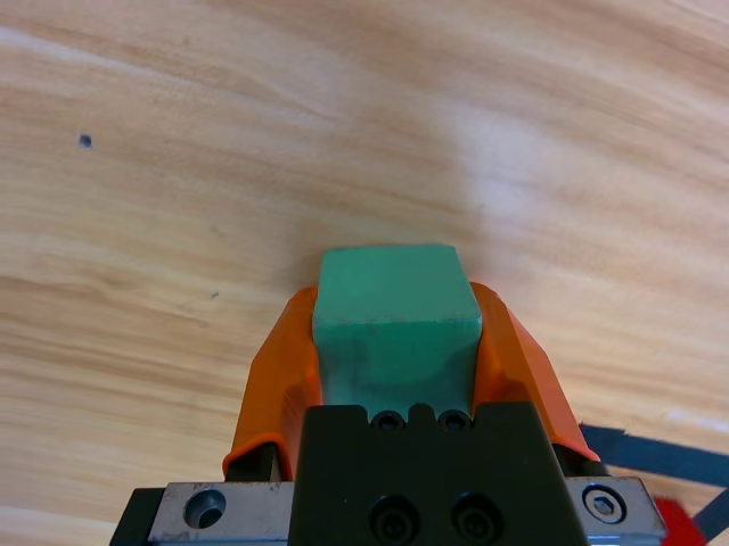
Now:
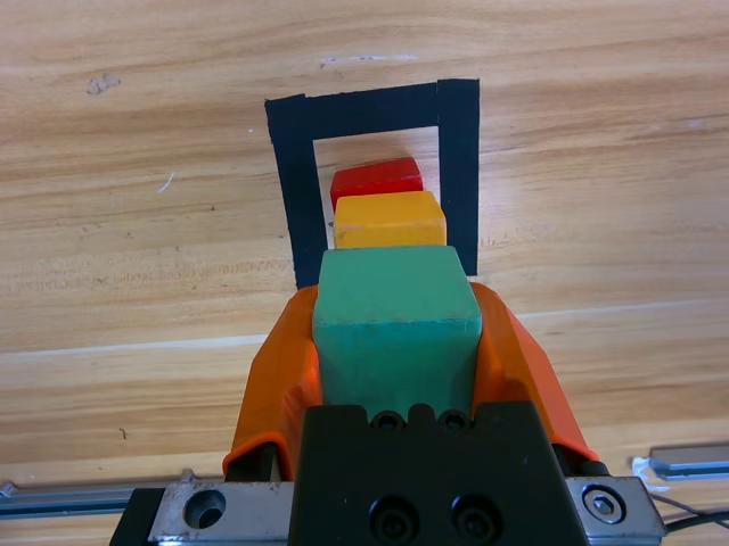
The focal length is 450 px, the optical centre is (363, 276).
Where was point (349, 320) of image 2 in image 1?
moved
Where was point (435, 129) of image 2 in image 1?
[719, 489]
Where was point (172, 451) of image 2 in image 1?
out of view
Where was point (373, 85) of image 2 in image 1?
[694, 444]
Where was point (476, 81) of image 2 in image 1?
out of view
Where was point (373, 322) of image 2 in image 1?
moved
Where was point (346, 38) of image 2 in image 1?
[705, 404]
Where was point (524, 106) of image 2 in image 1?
out of view
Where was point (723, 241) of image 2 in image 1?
out of view
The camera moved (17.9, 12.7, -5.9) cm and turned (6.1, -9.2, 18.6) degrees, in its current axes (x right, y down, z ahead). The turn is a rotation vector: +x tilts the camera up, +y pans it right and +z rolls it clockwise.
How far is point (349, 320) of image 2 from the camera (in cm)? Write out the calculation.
Same point in image 1: it moved, so can't triangulate
Estimated depth ≈ 10.9 cm
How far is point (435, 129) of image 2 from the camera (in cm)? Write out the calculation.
Same point in image 1: (719, 489)
Lens distortion: small
With the camera's turn undone = (719, 489) rotated by (-6.1, 9.2, -18.6) degrees = (952, 424)
Disparity in x = 952 - 435 = 517 px
Pixels from centre = 952 - 363 = 589 px
Depth = (focal length * move right - pixels from centre * move ahead) / disparity = (450 * 17.9 - 589 * (-5.9)) / 517 = (8055 - (-3475.1)) / 517 = 11530.1 / 517 = 22.3 cm
